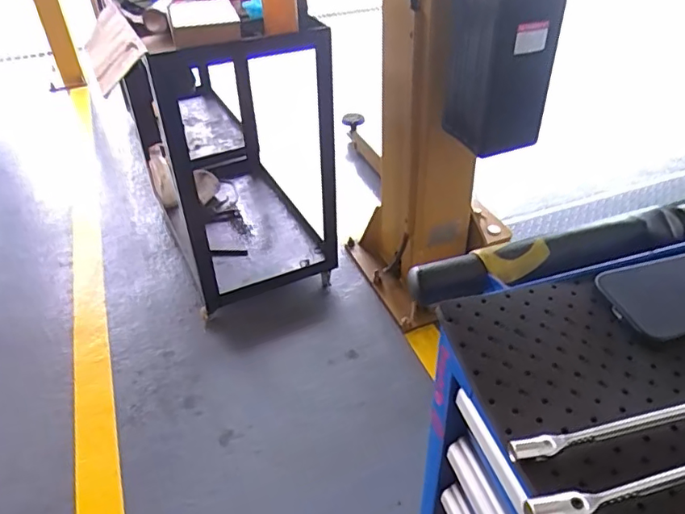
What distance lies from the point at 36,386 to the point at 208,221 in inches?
29.93

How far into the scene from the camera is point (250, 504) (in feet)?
4.605

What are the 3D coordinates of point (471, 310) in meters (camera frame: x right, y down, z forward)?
(0.097, 0.040, 0.415)

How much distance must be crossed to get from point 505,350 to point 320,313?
4.746ft

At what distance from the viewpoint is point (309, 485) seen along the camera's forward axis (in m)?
1.406

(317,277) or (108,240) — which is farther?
(108,240)

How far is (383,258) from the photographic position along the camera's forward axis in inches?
78.63

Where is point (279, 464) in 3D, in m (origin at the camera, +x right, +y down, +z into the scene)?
(-0.162, 0.536, 1.443)

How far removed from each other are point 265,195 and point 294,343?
2.696ft

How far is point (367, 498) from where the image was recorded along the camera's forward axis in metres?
1.371

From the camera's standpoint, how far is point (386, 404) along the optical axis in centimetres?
151.6

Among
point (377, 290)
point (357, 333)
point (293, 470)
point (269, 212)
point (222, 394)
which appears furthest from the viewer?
point (269, 212)

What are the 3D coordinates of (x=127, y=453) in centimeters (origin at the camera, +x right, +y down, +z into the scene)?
(-56.2, 51.5, 148.1)

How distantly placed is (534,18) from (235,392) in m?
1.212

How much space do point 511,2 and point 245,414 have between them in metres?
1.197

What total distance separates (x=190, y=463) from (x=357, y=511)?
458 millimetres

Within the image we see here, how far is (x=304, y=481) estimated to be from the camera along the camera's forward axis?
1412 mm

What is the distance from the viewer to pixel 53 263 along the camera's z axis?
2.137 meters

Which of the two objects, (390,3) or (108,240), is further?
(108,240)

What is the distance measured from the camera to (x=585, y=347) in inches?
15.70

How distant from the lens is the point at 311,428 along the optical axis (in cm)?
149.8

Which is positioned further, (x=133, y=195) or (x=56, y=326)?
(x=133, y=195)

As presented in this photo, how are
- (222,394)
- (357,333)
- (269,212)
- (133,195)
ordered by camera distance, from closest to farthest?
(222,394) → (357,333) → (269,212) → (133,195)
